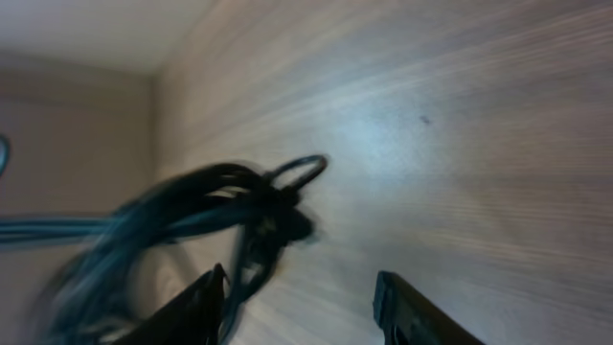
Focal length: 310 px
point column 90, row 70 depth estimate (metres) = 0.856
point column 90, row 70 ↔ point column 380, row 81 distance (metres) = 0.898
point column 162, row 323 camera distance (metres) = 0.061
farther from lens, point column 343, row 13 or point column 250, row 29 = point column 250, row 29
dist point column 458, row 99 to point column 162, row 323 (metres) = 0.235
point column 465, row 225 depth estimate (metres) = 0.225
depth to point column 380, row 81 (metres) = 0.283
depth to point column 458, row 99 (metres) = 0.228
